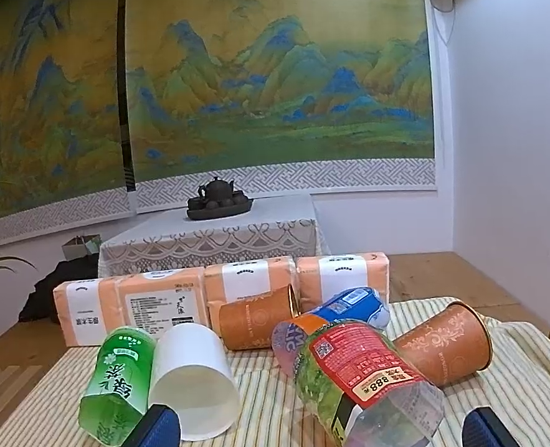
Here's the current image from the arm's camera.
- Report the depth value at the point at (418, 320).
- 0.45 meters from the camera.
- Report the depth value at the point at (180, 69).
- 1.75 meters from the camera.
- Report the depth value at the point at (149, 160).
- 1.85 meters from the camera.
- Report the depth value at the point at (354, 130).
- 1.77 meters from the camera.
